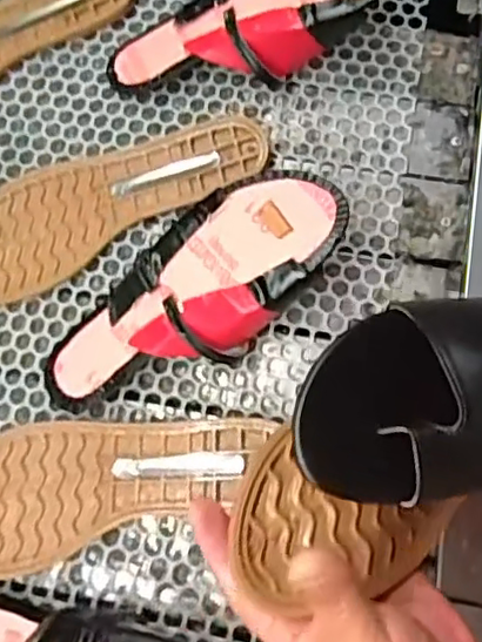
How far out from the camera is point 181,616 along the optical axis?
0.503 meters

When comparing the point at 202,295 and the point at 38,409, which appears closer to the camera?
the point at 202,295

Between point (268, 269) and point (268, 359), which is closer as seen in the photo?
point (268, 269)

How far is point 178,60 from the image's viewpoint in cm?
52.1

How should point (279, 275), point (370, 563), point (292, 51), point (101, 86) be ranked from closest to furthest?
point (370, 563) → point (279, 275) → point (292, 51) → point (101, 86)

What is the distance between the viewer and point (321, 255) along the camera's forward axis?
442 mm

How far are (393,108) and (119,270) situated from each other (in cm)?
25.2

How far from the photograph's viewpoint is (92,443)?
20.38 inches

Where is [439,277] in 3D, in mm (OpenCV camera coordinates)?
(149, -34, 504)

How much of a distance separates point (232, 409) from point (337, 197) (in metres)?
0.176

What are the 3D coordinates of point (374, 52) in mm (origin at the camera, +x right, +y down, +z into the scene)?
(111, -224, 529)

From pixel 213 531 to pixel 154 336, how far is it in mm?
170

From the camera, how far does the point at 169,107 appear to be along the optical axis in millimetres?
547

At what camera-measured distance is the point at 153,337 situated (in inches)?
19.11

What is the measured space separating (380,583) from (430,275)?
22.6 cm

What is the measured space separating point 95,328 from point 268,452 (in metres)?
0.197

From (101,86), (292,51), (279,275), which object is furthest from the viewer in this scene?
(101,86)

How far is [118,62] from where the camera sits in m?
0.540

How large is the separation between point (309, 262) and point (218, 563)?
18.6 cm

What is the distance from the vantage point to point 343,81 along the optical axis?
0.531 meters

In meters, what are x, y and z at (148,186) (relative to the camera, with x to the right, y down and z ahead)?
(-0.072, -0.108, 0.532)

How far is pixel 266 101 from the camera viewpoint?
0.534m

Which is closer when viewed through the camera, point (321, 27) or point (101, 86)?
point (321, 27)
